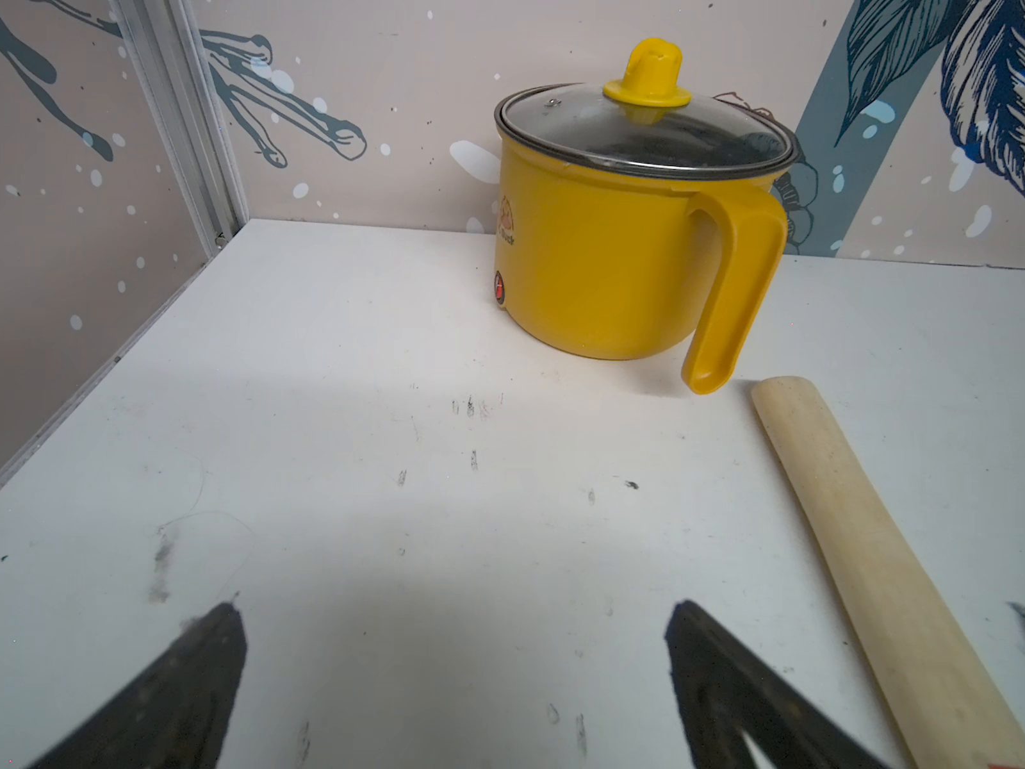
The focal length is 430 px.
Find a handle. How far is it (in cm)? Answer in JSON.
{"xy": [957, 725], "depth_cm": 14.5}
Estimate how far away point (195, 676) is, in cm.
7.8
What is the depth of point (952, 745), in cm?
14.3
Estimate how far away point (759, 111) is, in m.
0.377
